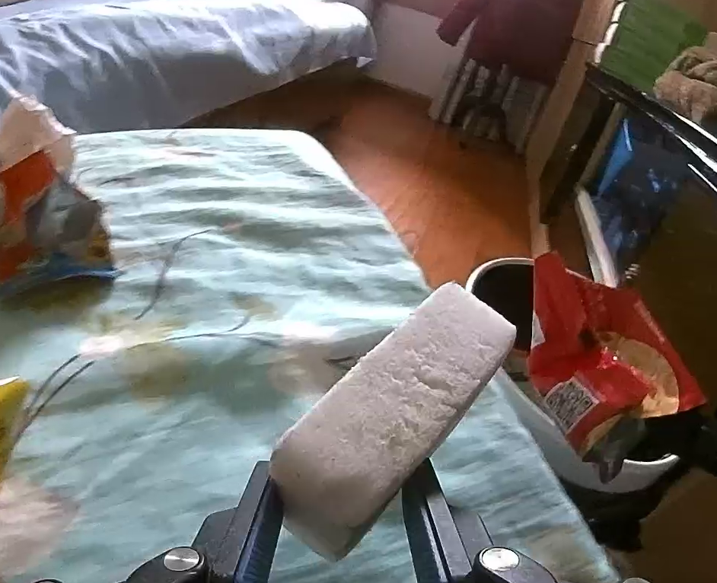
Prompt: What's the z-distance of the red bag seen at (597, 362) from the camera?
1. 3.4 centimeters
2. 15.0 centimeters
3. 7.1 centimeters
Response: 2

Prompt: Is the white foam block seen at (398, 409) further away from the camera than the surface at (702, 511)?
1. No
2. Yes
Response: 1

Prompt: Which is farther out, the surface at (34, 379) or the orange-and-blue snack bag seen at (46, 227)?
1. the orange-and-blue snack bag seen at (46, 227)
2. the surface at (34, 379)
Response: 1

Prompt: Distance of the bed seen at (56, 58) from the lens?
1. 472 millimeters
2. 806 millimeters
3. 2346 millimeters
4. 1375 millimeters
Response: 1

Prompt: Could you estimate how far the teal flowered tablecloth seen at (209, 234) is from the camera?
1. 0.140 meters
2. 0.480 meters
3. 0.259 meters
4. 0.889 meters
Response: 3

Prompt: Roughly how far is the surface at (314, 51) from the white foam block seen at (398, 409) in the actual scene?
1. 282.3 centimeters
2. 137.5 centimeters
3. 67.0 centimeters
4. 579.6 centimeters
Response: 2

